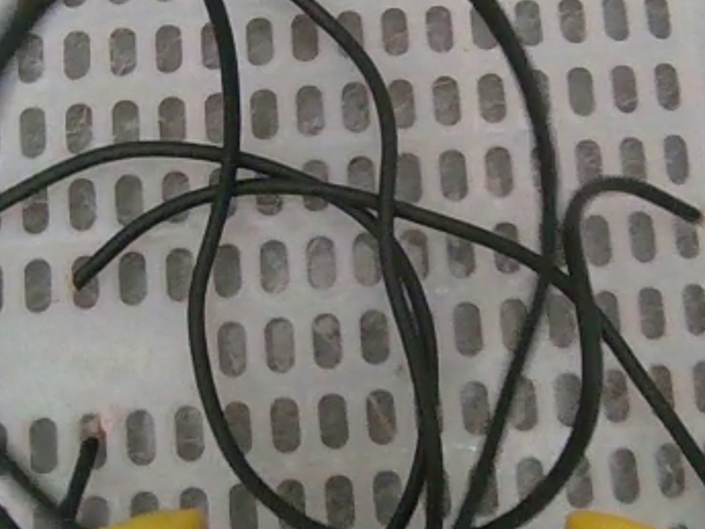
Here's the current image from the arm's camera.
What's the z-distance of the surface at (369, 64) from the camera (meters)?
0.16 m.

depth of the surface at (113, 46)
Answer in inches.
7 in.

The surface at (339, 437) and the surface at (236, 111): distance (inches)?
3 in.

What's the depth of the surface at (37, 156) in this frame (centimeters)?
16 cm.

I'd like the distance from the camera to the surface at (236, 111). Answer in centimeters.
16 cm.

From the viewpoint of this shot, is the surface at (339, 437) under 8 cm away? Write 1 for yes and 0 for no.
0

